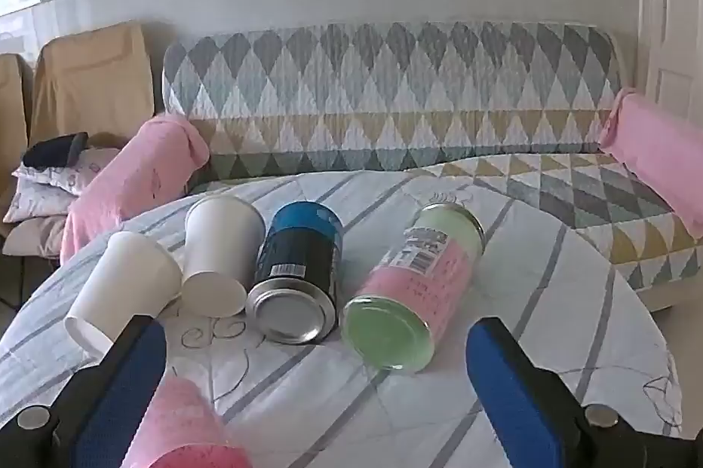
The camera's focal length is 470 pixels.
The green-and-pink can at (x=399, y=313) sits 28cm from the camera.
The physical width of the green-and-pink can at (x=399, y=313) comes out to 6cm.
Along the camera's viewing axis, the white paper cup at (x=135, y=276) is 33cm out.
In this photo, of the blue-and-black can at (x=290, y=300) and the pink cup at (x=181, y=463), the more distant one is the blue-and-black can.
The estimated width of the blue-and-black can at (x=290, y=300) is 6cm.
